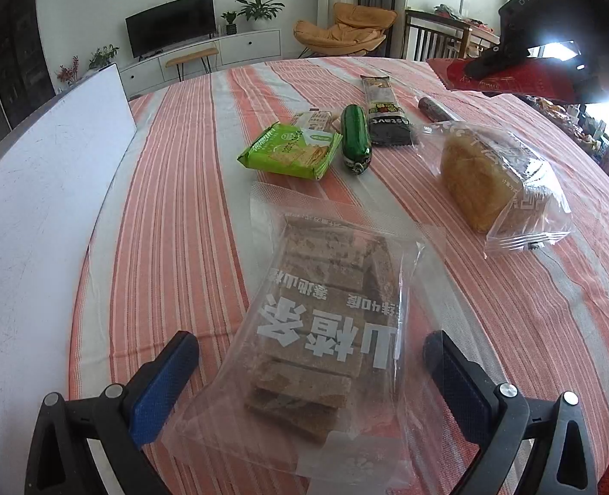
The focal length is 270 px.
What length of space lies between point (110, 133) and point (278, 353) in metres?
0.263

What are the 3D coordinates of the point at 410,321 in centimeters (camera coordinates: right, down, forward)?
(5.0, 3.5, 11.4)

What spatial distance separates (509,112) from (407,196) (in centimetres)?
41.3

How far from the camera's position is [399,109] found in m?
0.230

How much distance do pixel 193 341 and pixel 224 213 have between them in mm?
85

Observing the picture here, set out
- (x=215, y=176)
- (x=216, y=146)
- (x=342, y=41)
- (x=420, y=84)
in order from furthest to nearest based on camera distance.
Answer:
1. (x=342, y=41)
2. (x=420, y=84)
3. (x=216, y=146)
4. (x=215, y=176)

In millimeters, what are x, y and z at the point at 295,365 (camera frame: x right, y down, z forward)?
(-3, 41, 86)

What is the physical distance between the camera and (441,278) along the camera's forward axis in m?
0.129

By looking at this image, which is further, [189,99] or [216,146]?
[189,99]

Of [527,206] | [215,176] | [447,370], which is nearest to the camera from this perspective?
[447,370]

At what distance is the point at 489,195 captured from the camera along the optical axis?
0.125 m

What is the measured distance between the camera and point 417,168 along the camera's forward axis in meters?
0.191

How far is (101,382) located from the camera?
0.306 ft

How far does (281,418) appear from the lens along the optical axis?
3.08 inches

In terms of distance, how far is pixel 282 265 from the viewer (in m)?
0.112

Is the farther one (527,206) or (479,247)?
(479,247)

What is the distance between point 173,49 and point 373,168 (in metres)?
2.763

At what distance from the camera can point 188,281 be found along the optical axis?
0.132m

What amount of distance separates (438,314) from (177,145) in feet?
0.844

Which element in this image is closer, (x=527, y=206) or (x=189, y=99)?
(x=527, y=206)

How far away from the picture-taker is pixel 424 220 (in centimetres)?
15.5

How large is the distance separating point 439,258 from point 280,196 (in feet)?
0.345

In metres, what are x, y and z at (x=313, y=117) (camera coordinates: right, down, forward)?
(0.007, -0.113, 0.211)
